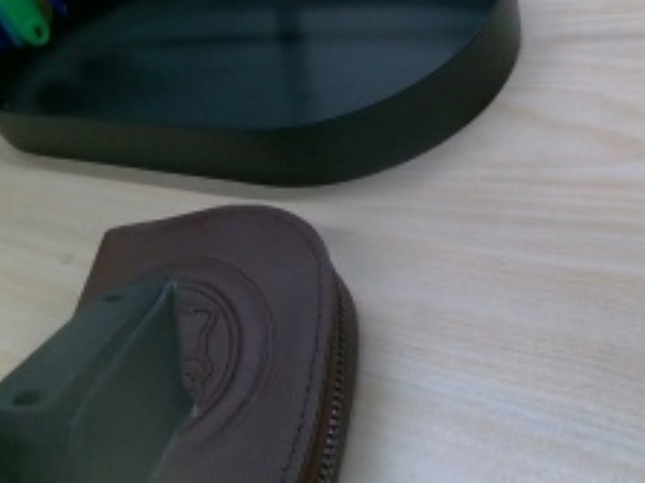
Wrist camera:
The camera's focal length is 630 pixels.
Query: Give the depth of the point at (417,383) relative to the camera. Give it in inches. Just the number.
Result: 6.9
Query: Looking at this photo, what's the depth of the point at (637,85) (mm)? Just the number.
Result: 218
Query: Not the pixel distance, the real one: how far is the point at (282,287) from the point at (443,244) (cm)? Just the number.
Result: 6.0
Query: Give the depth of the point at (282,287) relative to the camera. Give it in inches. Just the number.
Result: 6.7
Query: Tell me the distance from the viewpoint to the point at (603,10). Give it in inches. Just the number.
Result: 9.8
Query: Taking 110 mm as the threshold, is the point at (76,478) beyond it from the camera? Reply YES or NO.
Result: NO
